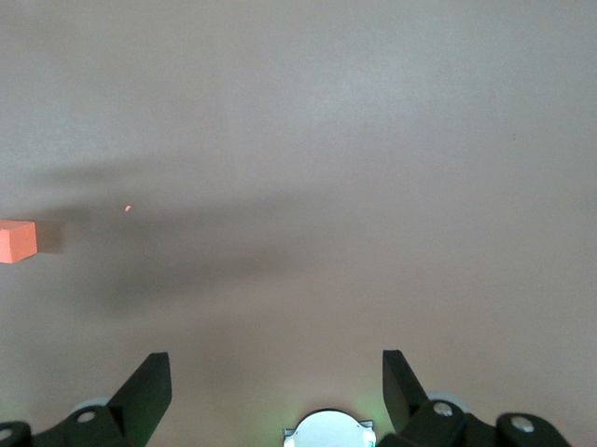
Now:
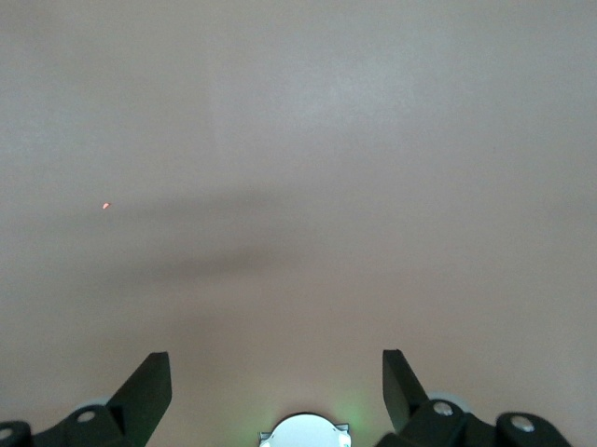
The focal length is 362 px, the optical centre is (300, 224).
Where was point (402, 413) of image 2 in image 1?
on the gripper
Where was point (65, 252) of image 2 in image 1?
[92, 254]
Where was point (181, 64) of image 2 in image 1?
[194, 67]
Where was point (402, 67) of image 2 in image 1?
[414, 57]
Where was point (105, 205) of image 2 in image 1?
[128, 207]
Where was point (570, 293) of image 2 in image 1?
out of view
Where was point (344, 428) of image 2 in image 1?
[369, 425]
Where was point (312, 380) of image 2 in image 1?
[334, 376]
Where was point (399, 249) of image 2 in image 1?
[418, 242]
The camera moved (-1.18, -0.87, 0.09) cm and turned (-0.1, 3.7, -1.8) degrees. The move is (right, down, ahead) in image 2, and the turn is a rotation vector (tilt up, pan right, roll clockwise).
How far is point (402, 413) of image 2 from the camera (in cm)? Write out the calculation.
Same point in image 1: it moves with the camera, so can't triangulate
Depth by eye ≈ 12.1 cm
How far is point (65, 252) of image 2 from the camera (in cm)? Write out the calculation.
Same point in image 1: (92, 254)
Lens distortion: small
With the camera's turn undone = (92, 254) rotated by (0.1, -3.7, 1.8) degrees = (59, 247)
Disparity in x = 59 - 65 = -6 px, too small to triangulate
Depth by eye ≈ 64.1 cm
